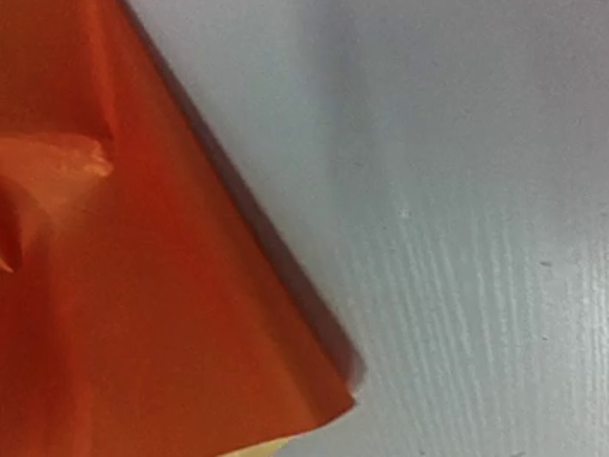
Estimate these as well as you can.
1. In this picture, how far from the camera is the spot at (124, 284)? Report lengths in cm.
22.8 centimeters
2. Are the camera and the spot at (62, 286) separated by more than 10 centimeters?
Yes
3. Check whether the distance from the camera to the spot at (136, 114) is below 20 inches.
Yes
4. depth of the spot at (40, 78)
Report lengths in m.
0.209 meters
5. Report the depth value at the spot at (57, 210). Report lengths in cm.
23.2 centimeters
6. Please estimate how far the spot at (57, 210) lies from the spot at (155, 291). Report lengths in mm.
55 millimeters
